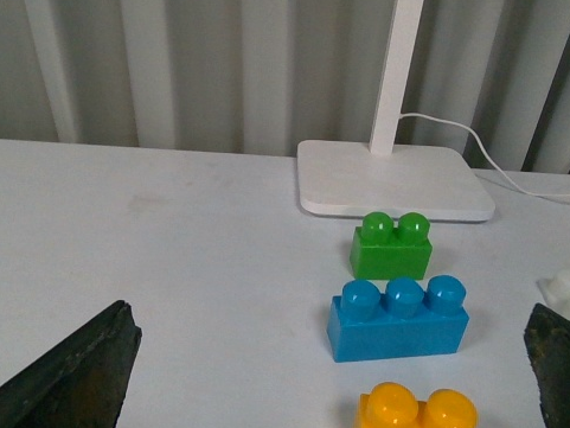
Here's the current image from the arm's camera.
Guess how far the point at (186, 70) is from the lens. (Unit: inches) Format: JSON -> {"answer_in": 25.6}
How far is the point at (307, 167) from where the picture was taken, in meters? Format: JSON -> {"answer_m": 0.589}
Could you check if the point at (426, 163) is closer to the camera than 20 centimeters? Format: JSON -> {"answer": false}
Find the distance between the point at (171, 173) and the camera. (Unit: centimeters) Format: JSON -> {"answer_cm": 61.1}
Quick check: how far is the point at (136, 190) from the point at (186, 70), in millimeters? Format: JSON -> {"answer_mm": 191}
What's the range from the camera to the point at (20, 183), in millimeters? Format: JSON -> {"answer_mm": 575}
